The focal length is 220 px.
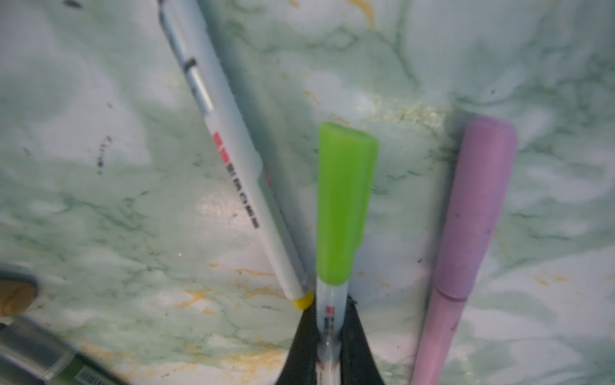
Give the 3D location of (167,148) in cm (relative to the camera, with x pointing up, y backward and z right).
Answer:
(1.2, -7.0, -5.2)

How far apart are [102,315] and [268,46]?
13.5cm

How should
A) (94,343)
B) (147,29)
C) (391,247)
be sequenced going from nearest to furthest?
1. (147,29)
2. (391,247)
3. (94,343)

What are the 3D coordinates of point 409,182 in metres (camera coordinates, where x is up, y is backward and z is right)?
(0.002, -0.074, 0.029)

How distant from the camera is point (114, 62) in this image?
0.199 ft

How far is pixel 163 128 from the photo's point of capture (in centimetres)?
6.7

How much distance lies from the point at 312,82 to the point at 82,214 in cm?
9.6

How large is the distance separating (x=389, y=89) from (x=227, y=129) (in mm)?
47

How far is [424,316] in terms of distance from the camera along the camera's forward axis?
0.322ft

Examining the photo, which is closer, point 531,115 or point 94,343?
point 531,115

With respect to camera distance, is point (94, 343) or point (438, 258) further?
point (94, 343)

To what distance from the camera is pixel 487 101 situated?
64 mm

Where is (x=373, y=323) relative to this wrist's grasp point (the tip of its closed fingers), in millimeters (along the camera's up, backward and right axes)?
(-9, -6, 23)

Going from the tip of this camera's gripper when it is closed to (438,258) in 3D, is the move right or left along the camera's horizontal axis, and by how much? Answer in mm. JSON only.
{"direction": "right", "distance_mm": 46}

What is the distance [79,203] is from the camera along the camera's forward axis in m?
0.078

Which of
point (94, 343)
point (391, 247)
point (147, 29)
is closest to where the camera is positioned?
point (147, 29)

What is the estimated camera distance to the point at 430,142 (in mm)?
68

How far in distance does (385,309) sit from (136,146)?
0.113 meters

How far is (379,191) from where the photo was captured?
75 millimetres

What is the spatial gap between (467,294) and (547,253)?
39mm

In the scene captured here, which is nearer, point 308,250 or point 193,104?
point 193,104

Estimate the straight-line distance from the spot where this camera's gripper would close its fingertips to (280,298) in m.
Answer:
0.019

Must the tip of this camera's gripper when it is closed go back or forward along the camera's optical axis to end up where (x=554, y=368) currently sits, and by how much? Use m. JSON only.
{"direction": "forward", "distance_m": 0.019}

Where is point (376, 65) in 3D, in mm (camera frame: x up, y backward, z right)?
(32, -60, 14)

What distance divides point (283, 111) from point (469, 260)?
7.6 centimetres

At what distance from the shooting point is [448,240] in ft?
0.241

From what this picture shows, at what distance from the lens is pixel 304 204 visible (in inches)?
3.02
